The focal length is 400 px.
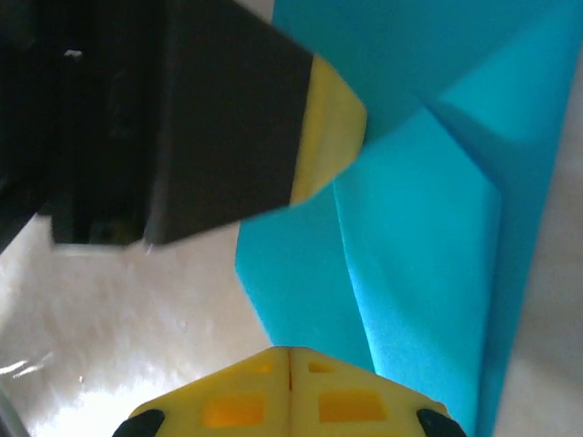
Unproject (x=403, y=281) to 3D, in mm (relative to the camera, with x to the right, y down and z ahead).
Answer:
(34, 19, 121)

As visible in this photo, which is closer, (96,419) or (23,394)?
(96,419)

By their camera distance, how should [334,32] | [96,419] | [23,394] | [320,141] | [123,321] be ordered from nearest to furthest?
[320,141] → [334,32] → [123,321] → [96,419] → [23,394]

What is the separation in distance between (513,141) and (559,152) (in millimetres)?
10

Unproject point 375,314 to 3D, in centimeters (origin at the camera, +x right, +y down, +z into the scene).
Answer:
(2.7, 3.1, 12.7)

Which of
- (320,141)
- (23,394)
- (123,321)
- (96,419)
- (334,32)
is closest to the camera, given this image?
(320,141)

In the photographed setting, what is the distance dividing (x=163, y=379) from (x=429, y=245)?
146 millimetres

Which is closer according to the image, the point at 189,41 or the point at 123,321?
the point at 189,41

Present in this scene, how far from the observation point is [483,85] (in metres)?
0.106

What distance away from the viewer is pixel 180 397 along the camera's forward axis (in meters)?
0.067

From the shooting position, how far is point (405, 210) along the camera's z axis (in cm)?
12.0

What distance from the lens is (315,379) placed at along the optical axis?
7.3cm

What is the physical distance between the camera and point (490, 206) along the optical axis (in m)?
0.106

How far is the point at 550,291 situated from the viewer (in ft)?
0.331

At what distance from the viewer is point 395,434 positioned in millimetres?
58

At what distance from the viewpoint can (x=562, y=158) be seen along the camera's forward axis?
3.85 inches

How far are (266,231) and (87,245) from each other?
0.072 meters

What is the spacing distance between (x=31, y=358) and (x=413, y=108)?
0.989ft

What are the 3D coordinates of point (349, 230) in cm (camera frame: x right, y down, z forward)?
(1.9, 0.4, 13.1)

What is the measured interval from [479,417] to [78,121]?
0.416ft

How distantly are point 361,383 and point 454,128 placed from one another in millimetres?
75

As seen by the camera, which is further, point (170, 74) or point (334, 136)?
point (334, 136)

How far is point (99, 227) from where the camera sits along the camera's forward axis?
0.288 ft
